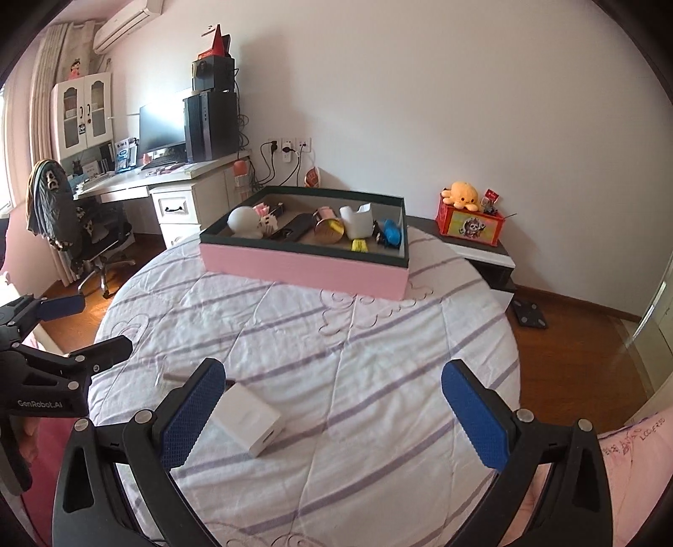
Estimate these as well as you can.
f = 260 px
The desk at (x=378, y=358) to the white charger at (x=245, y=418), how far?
around 134 mm
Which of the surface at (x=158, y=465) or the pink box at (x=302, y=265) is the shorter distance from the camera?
the surface at (x=158, y=465)
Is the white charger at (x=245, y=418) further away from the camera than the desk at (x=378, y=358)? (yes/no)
no
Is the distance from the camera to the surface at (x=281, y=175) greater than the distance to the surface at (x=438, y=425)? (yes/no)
yes
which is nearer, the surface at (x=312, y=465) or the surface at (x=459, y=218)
the surface at (x=312, y=465)
